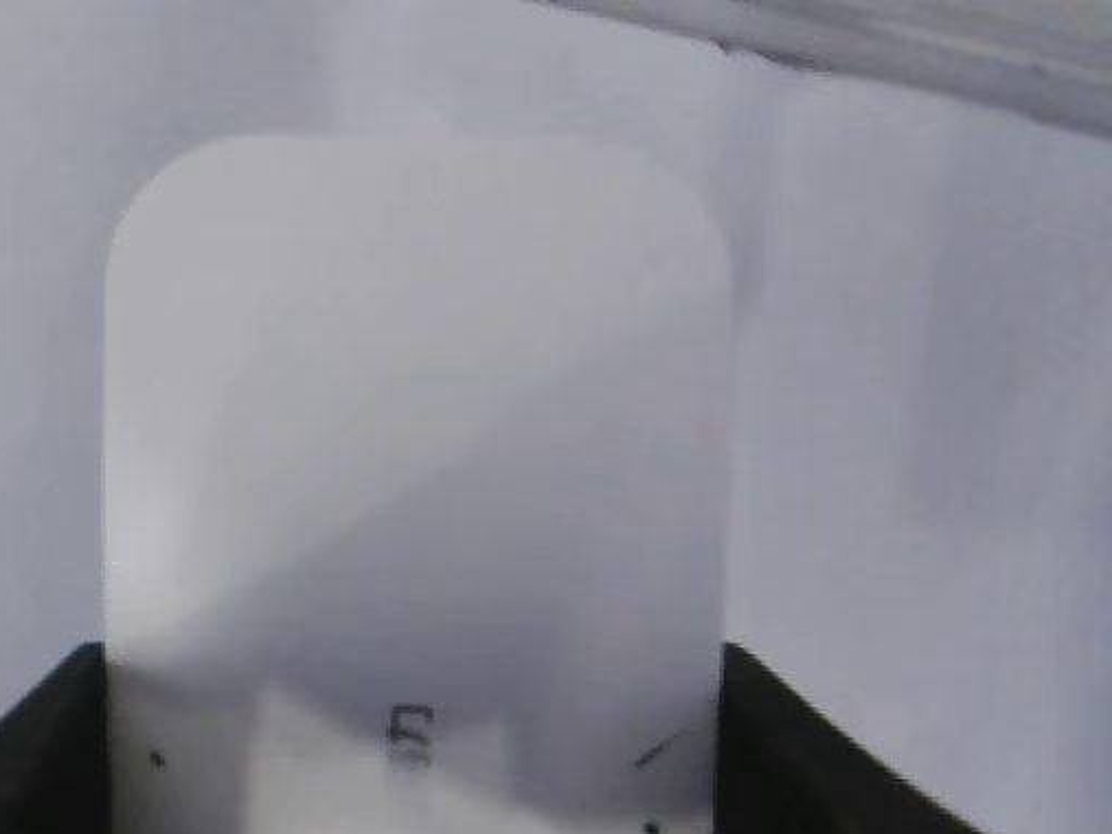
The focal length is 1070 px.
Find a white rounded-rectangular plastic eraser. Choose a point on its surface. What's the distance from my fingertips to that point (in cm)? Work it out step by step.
Where the fingertips would meet: at (405, 712), depth ≈ 12.1 cm
White rounded-rectangular plastic eraser: at (417, 407), depth ≈ 10.2 cm
Ahead = object depth - fingertip depth = 10.2 - 12.1 = -1.9 cm
Right of the fingertips ≈ 0.1 cm
Down from the fingertips ≈ -3.3 cm
Straight-line distance = sqrt(ahead^2 + right^2 + down^2) = sqrt((-1.9)^2 + 0.1^2 + (-3.3)^2) = 3.8 cm
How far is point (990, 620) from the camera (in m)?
0.254
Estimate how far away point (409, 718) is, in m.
0.105
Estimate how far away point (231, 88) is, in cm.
24.7
